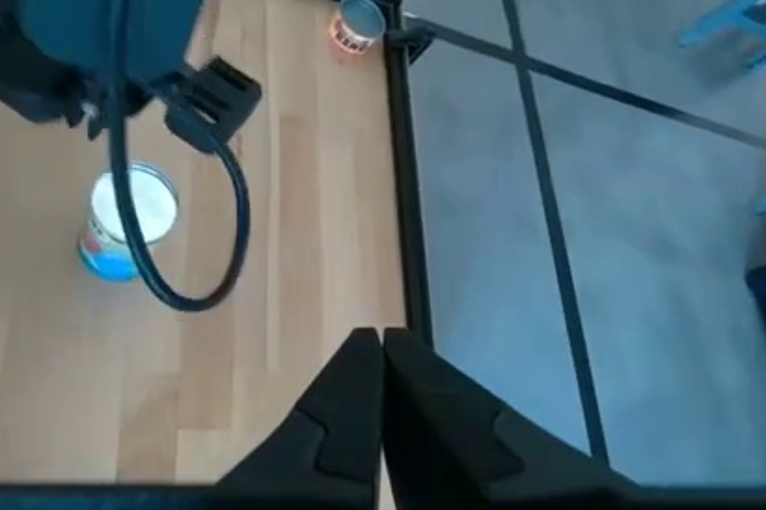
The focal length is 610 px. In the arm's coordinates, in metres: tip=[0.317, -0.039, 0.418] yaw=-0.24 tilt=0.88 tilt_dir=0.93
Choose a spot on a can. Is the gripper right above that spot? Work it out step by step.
Can: at (107, 255)
Spot straight below the gripper: (85, 480)
Offset right in the image ≈ -0.014 m, ignoring height (the point only appears right of the landing spot because of the viewpoint)
Offset up in the image ≈ 0.167 m
Image right, in the arm's axes = (cos(yaw), sin(yaw)) = (cos(-0.24), sin(-0.24)) = (0.971, -0.238)
Image up, in the arm's axes = (-sin(yaw), cos(yaw)) = (0.238, 0.971)
Move = offset right * image right + offset up * image up = -0.014 * (0.971, -0.238) + 0.167 * (0.238, 0.971) = (0.026, 0.165) m
New position = tip + move = (0.317, -0.039) + (0.026, 0.165) = (0.343, 0.126) m
Distance to move = sqrt(0.026^2 + 0.165^2) = 0.167 m
Lined up (within 0.02 m)? 0.167 >= 0.02, so no
